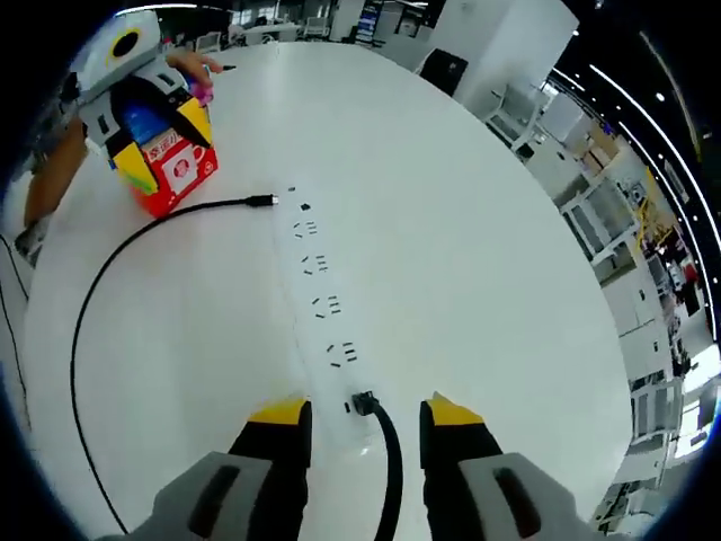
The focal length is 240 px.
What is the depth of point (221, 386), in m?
0.15
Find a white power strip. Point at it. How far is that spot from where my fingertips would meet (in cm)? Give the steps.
Where the fingertips would meet: pixel (382, 380), depth ~ 12.8 cm
White power strip: pixel (327, 335), depth ~ 18.6 cm
Ahead = object depth - fingertip depth = 18.6 - 12.8 = 5.8 cm
Right of the fingertips ~ -4.0 cm
Down from the fingertips ~ -1.4 cm
Total distance = sqrt(ahead**2 + right**2 + down**2) = sqrt(5.8**2 + (-4.0)**2 + (-1.4)**2) = 7.2 cm
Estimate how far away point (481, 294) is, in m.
0.24
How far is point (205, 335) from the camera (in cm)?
16.2
